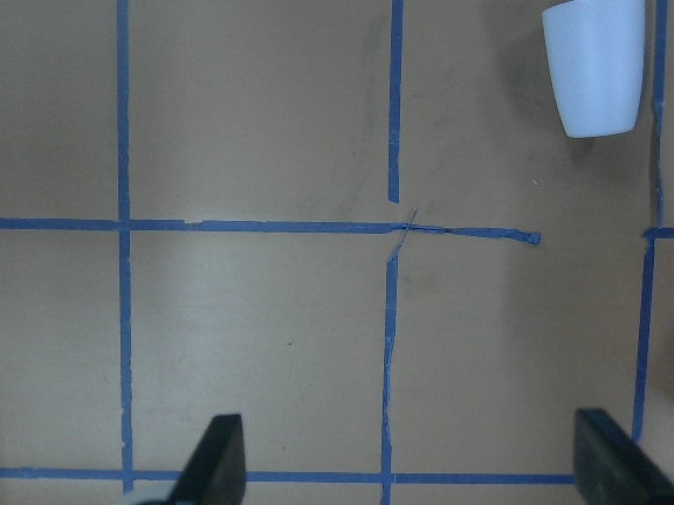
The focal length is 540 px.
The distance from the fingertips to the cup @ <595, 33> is 14.6 in.
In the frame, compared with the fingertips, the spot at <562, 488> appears lower.
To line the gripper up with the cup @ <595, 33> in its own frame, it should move 6.4 in to the right and 7.1 in up.
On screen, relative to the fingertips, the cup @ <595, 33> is higher.
